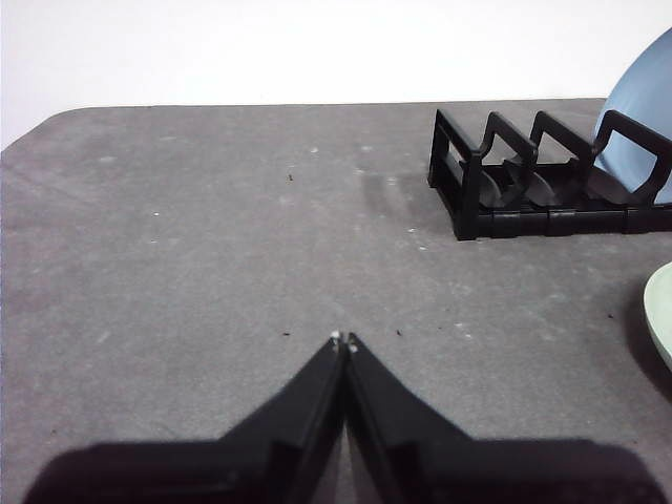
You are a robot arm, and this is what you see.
> Estimate depth: the plate rack at column 525, row 188.
40cm
> Estimate depth: the spot at pixel column 190, row 133.
63cm
> Estimate depth: the spot at pixel column 175, row 57.
70cm
> Estimate depth: the spot at pixel column 173, row 156.
56cm
